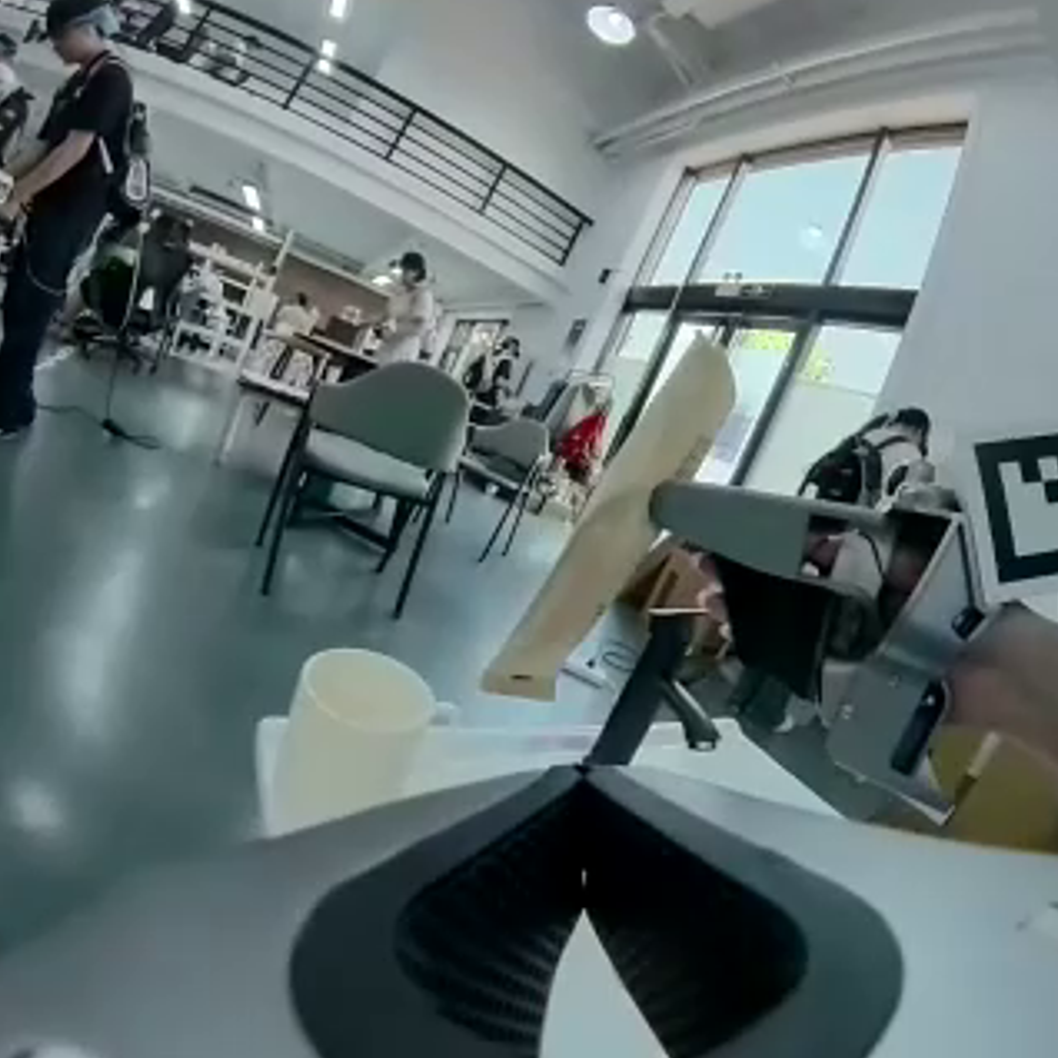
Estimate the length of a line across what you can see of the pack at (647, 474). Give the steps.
Real size ≈ 19.8 cm
Endpoints: (517, 698), (722, 348)
Size in the image = √((722 − 517)² + (698 − 348)²) = 406 px
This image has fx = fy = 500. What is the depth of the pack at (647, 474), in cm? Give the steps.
Distance from the camera = focal length × real size ÷ size in the image = 500 × 19.8 ÷ 406 = 24.4 cm
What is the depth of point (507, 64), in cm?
483.3
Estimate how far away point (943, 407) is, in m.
2.46
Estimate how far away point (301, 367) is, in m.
3.53
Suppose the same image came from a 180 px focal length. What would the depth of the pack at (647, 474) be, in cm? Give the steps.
Distance from the camera = focal length × real size ÷ size in the image = 180 × 19.8 ÷ 406 = 8.8 cm
